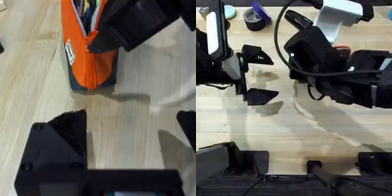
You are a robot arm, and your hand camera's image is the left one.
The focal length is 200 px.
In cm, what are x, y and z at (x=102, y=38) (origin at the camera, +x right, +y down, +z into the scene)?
(0.4, -5.5, 18.7)

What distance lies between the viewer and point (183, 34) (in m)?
0.369

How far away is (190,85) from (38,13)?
1.095ft

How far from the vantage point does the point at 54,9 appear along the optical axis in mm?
423

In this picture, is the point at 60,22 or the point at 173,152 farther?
the point at 60,22

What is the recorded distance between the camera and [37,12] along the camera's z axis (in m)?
0.423

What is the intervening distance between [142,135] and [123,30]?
17.6 cm

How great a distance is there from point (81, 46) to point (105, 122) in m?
0.121

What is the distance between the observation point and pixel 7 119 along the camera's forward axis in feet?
1.064

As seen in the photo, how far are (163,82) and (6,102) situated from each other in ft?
0.884

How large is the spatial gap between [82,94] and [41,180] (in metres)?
0.215

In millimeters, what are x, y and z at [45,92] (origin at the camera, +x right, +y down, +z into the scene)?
(-91, -9, 340)

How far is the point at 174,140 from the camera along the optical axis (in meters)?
0.290

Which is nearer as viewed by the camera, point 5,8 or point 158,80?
point 158,80

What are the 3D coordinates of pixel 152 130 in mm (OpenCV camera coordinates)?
(81, 49, 299)

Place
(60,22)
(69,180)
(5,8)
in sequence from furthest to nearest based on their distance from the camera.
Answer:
(5,8) → (60,22) → (69,180)

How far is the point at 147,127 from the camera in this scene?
30.2cm

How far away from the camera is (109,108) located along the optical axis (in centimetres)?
31.9

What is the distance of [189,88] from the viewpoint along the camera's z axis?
323 mm

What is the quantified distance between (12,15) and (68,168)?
405 mm

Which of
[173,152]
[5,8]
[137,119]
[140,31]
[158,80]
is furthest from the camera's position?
[5,8]

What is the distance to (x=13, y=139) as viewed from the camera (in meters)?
0.309

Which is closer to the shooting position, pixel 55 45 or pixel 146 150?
pixel 146 150
